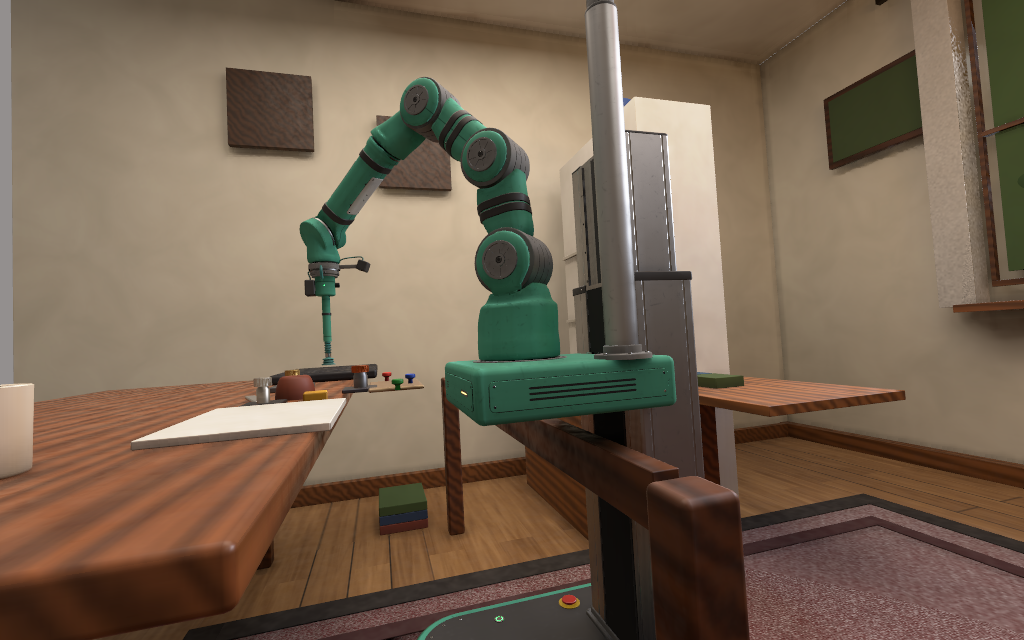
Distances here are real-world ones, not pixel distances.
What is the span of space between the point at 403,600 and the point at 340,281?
5.903 feet

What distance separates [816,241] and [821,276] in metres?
0.259

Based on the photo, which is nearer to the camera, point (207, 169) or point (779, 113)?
point (207, 169)

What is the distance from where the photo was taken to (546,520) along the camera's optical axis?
213.7 centimetres

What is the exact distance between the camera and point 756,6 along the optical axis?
3.019 metres

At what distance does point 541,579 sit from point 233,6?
337.3 cm

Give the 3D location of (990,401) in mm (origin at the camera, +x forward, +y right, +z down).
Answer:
(2380, 2525, 430)

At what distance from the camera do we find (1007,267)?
90.35 inches

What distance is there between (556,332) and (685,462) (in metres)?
0.316

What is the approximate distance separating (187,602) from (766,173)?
4.285 meters

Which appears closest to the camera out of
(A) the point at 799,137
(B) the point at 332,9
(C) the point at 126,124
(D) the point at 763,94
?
(C) the point at 126,124

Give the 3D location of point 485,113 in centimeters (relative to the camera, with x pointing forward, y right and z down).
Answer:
(300.4, -17.7, -137.6)

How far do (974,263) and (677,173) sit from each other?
5.411ft

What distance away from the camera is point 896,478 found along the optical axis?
244.6cm

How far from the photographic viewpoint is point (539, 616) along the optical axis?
98.2 centimetres

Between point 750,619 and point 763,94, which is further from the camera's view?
point 763,94

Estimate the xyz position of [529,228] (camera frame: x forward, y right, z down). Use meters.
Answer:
(0.827, 0.032, -0.168)

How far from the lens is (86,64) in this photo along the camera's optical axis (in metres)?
2.390

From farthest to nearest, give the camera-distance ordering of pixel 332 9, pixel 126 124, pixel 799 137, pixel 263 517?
pixel 799 137, pixel 332 9, pixel 126 124, pixel 263 517

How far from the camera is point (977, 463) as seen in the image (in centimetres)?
237.9

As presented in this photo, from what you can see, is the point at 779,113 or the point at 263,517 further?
the point at 779,113

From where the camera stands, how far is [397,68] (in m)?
2.855

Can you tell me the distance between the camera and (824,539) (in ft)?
5.725
